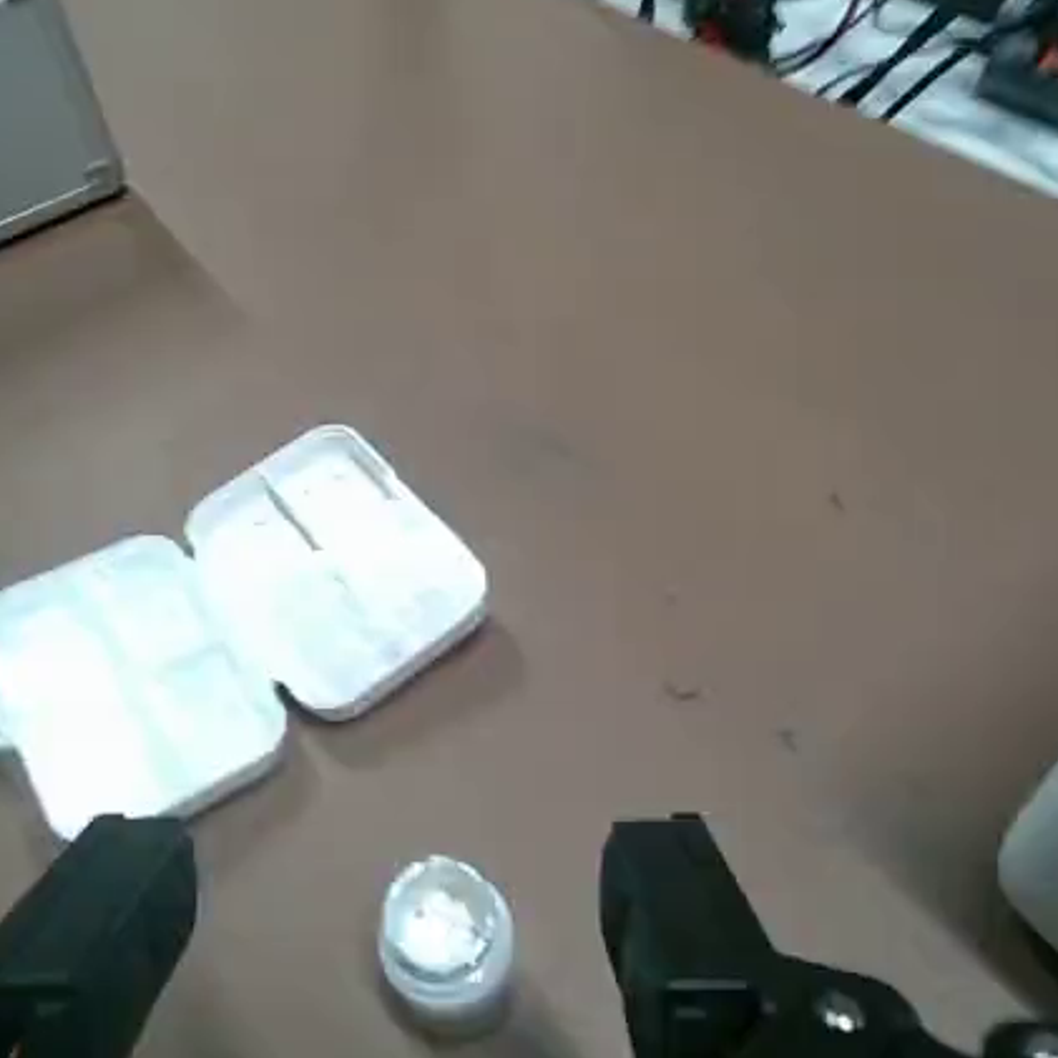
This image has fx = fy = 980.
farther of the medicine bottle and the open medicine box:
the open medicine box
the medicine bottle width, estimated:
3 centimeters
